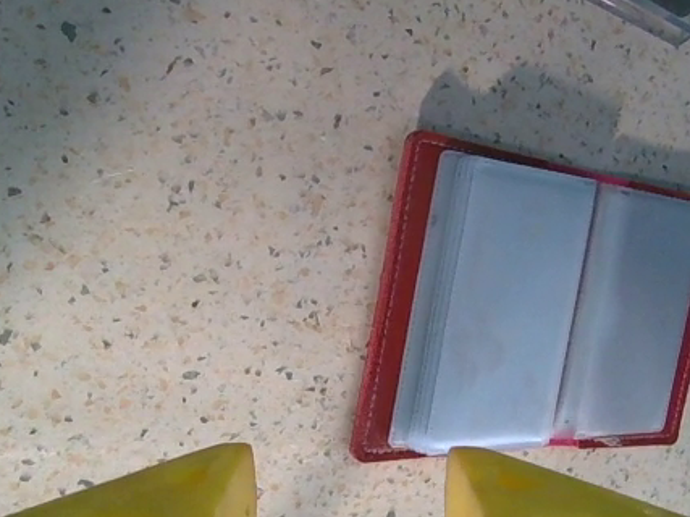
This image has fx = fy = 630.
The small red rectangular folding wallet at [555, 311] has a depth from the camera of 21.4 centimetres.
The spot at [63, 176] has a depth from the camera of 15.1 centimetres.
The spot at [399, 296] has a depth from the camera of 19.1 centimetres.
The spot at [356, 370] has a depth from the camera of 19.8 centimetres.
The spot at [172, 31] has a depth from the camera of 15.7 centimetres.
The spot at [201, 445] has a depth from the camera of 17.9 centimetres.
